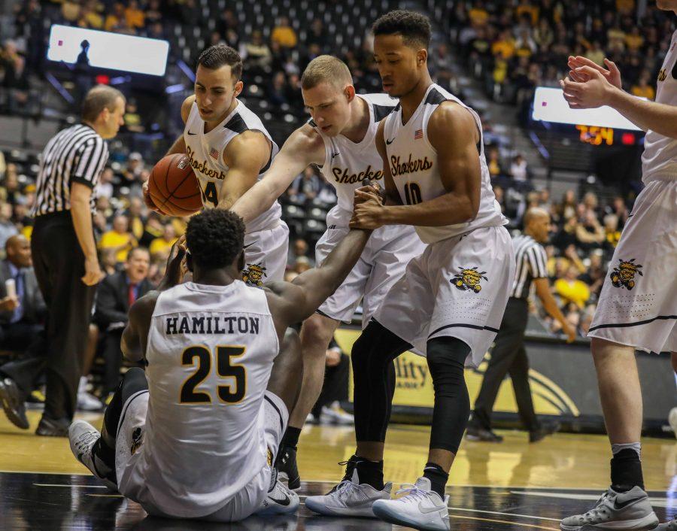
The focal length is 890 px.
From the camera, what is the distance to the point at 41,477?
442 cm

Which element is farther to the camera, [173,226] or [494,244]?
[173,226]

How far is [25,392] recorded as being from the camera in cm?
646

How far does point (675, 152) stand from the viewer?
3742 mm

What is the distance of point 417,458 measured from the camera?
665cm

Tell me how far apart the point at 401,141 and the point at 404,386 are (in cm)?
587

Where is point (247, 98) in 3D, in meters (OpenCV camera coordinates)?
(-1.79, -3.28, 17.53)

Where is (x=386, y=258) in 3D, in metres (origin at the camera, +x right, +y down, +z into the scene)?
(0.26, -0.04, 4.79)

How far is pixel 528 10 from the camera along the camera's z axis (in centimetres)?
2409

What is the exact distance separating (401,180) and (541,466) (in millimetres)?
3589

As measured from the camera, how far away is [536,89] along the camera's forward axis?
2061cm

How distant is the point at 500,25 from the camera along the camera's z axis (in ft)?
77.6

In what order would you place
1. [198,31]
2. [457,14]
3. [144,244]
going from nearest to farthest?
[144,244] < [198,31] < [457,14]

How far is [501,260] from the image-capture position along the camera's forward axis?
3965 millimetres

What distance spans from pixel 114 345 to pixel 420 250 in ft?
16.2

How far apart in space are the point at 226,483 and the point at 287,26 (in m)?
18.8

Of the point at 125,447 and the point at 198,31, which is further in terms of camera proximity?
the point at 198,31

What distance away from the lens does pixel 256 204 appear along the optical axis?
4.30 metres

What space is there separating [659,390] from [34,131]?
11080 mm

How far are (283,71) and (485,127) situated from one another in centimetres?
470

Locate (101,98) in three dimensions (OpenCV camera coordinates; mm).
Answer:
(-1779, -1249, 6668)

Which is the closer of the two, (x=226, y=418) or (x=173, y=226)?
(x=226, y=418)

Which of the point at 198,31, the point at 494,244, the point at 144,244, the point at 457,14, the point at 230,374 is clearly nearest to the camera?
the point at 230,374
